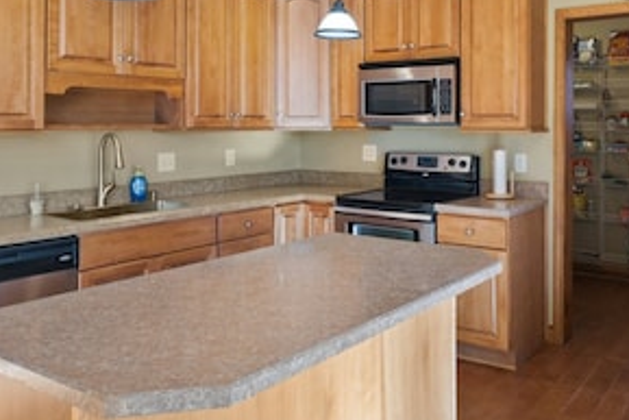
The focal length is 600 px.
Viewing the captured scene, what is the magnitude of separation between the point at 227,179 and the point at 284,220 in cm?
66

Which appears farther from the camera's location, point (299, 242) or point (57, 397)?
point (299, 242)

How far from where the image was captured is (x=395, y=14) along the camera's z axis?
3.79 metres

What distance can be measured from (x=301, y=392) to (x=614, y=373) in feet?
7.80

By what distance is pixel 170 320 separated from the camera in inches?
61.9

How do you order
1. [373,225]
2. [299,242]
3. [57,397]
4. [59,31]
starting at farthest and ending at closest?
[373,225] → [59,31] → [299,242] → [57,397]

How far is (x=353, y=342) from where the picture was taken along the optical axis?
4.73ft

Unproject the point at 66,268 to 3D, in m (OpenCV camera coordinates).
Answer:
(-1.10, 0.24, 3.00)

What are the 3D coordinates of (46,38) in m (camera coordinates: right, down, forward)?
(-1.27, -0.85, 3.04)

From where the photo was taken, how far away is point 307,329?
1.46 m

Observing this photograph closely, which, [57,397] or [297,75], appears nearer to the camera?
[57,397]

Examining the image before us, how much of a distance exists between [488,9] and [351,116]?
123 cm

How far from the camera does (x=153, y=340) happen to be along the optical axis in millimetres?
1437

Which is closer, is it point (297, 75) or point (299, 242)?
point (299, 242)

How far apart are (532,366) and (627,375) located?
1.68 ft

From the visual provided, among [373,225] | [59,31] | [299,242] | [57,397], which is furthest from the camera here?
[373,225]

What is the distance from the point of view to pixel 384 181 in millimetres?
4408

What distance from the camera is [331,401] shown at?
5.79 ft

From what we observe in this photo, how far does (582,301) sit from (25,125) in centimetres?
394

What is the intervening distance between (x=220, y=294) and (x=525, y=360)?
2.33m

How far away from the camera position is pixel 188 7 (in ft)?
11.9

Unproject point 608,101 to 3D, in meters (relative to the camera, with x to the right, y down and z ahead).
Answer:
(2.67, -0.98, 5.07)

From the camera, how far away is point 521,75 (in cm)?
329
